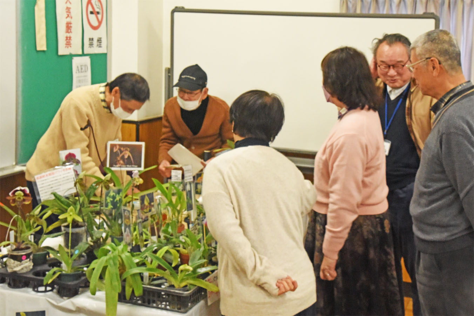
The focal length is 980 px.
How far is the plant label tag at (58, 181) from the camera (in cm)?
393.8
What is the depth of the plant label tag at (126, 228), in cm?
381.3
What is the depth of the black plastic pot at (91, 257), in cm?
384.8
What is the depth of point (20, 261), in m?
3.732
